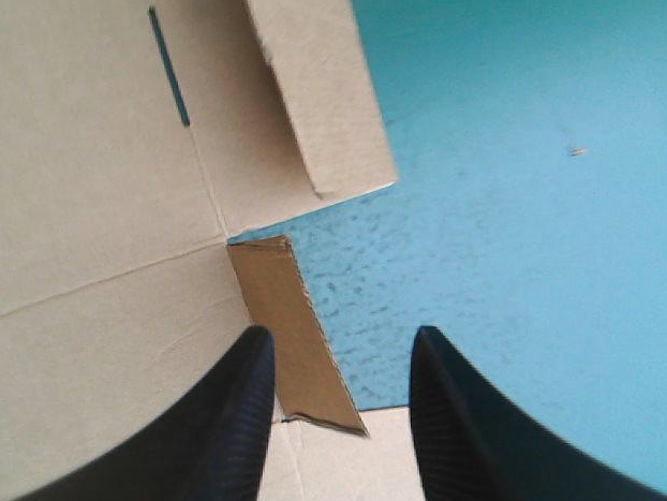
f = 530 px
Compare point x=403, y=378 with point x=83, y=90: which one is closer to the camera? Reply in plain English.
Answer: Between point x=403, y=378 and point x=83, y=90, the one that comes first in depth is point x=83, y=90.
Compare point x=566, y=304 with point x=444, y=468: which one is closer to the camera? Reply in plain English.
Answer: Between point x=566, y=304 and point x=444, y=468, the one that comes first in depth is point x=444, y=468.
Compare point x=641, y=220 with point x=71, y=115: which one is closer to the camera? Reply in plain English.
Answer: Between point x=641, y=220 and point x=71, y=115, the one that comes first in depth is point x=71, y=115.
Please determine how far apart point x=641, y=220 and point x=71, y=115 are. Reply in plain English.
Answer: distance from point x=641, y=220 to point x=71, y=115 is roughly 0.344 meters
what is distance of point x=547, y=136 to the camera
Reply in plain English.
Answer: The estimated depth of point x=547, y=136 from the camera is 0.326 meters.
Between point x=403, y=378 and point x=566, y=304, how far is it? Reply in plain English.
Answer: The 3D distance between point x=566, y=304 and point x=403, y=378 comes to 0.118 meters.
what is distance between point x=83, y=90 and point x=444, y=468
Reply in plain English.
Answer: The vector from point x=83, y=90 to point x=444, y=468 has a length of 0.232 meters.
